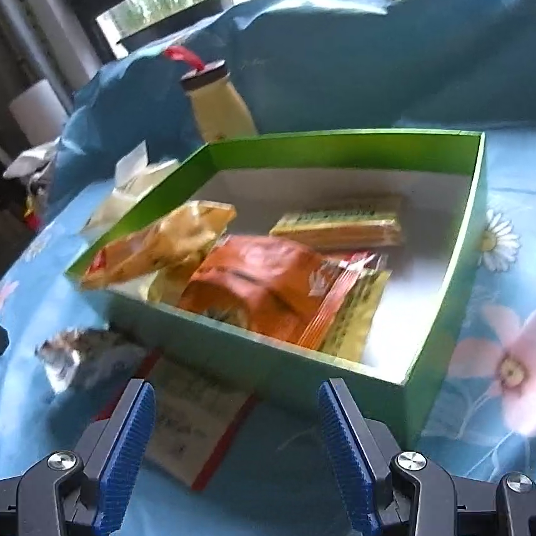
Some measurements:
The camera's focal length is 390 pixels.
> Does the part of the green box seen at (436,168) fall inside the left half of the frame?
No.
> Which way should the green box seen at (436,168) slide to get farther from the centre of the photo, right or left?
Right.
